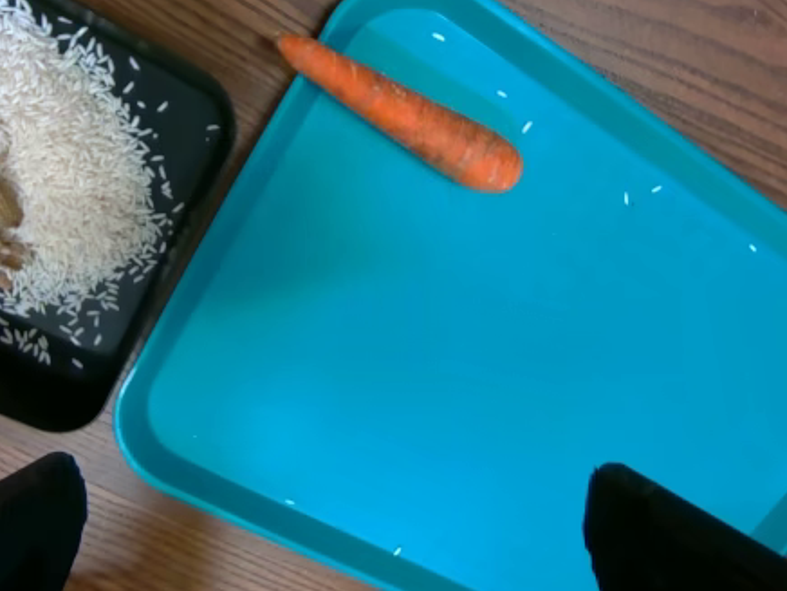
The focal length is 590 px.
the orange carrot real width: 2.1 cm
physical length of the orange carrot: 12.0 cm
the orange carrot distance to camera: 27.0 cm
